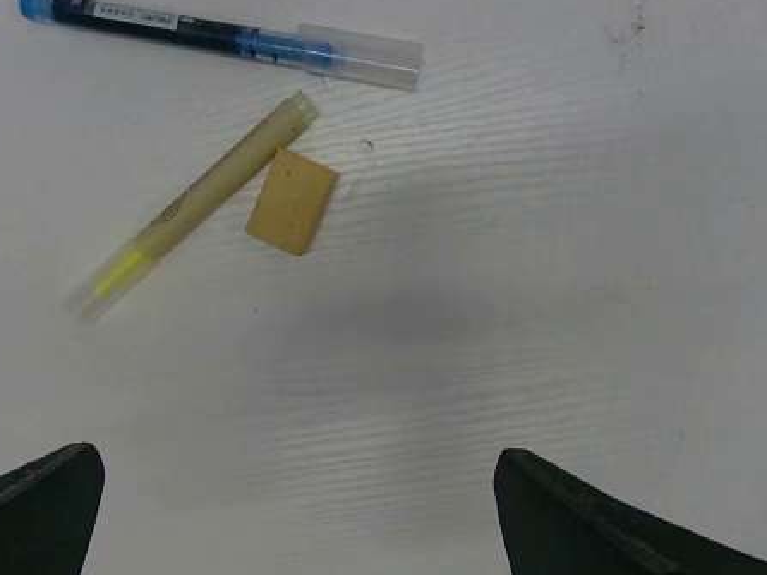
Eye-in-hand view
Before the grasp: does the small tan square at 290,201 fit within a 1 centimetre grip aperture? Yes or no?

No.

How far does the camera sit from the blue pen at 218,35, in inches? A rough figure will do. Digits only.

9

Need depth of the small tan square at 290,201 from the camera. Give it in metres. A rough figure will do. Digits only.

0.23

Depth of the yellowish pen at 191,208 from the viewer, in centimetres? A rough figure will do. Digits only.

24

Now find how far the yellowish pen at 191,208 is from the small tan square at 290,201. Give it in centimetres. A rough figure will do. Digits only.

4

